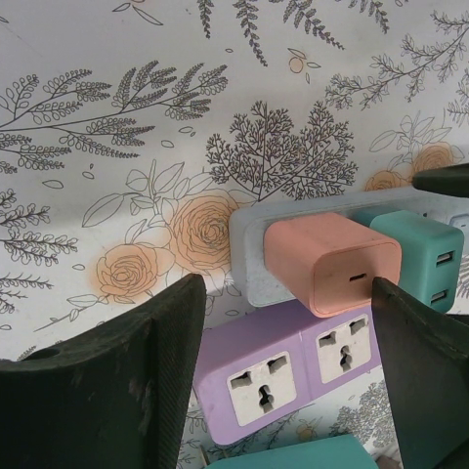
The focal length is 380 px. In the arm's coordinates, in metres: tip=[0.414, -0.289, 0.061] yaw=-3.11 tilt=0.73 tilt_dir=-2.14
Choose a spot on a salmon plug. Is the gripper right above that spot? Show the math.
Salmon plug: pixel (330, 264)
Going straight down, the gripper lands at: (285, 283)
Gap right in the image ≈ 0.010 m
Gap up in the image ≈ 0.011 m
Image right, in the arm's axes = (cos(yaw), sin(yaw)) = (cos(-3.11), sin(-3.11)) = (-1.000, -0.032)
Image up, in the arm's axes = (-sin(yaw), cos(yaw)) = (0.032, -1.000)
Move = gap right × image right + gap up × image up = 0.010 × (-1.000, -0.032) + 0.011 × (0.032, -1.000) = (-0.010, -0.011) m
New position = tip + move = (0.414, -0.289) + (-0.010, -0.011) = (0.404, -0.300) m
Length of the move = √((-0.010)² + (-0.011)²) = 0.015 m
Lined up (within 0.02 m)? 0.015 < 0.02, so yes
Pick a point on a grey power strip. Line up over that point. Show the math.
Grey power strip: pixel (249, 255)
Going straight down, the gripper lands at: (285, 283)
Gap right in the image ≈ -0.004 m
Gap up in the image ≈ 0.003 m
Image right, in the arm's axes = (cos(yaw), sin(yaw)) = (cos(-3.11), sin(-3.11)) = (-1.000, -0.032)
Image up, in the arm's axes = (-sin(yaw), cos(yaw)) = (0.032, -1.000)
Move = gap right × image right + gap up × image up = -0.004 × (-1.000, -0.032) + 0.003 × (0.032, -1.000) = (0.004, -0.003) m
New position = tip + move = (0.414, -0.289) + (0.004, -0.003) = (0.418, -0.292) m
Length of the move = √(0.004² + (-0.003)²) = 0.005 m
Lined up before the move (within 0.02 m)? 0.005 < 0.02, so yes
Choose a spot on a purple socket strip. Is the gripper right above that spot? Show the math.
Purple socket strip: pixel (267, 375)
Going straight down, the gripper lands at: (285, 283)
Gap right in the image ≈ 0.002 m
Gap up in the image ≈ -0.061 m
Image right, in the arm's axes = (cos(yaw), sin(yaw)) = (cos(-3.11), sin(-3.11)) = (-1.000, -0.032)
Image up, in the arm's axes = (-sin(yaw), cos(yaw)) = (0.032, -1.000)
Move = gap right × image right + gap up × image up = 0.002 × (-1.000, -0.032) + (-0.061) × (0.032, -1.000) = (-0.004, 0.061) m
New position = tip + move = (0.414, -0.289) + (-0.004, 0.061) = (0.410, -0.228) m
Length of the move = √((-0.004)² + 0.061²) = 0.061 m
Lined up (within 0.02 m)? 0.061 ≥ 0.02, so no
